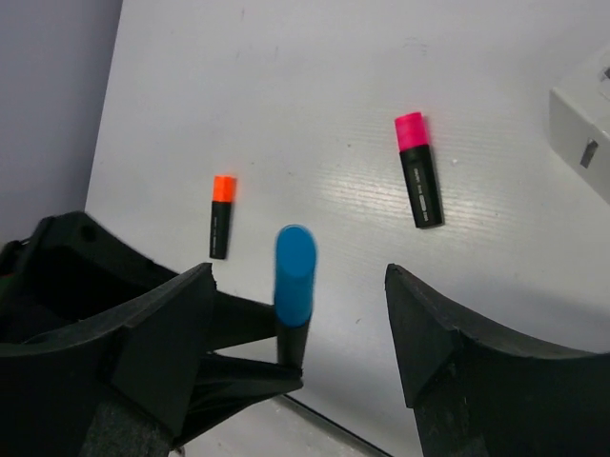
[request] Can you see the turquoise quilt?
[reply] No
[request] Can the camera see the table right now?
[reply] Yes
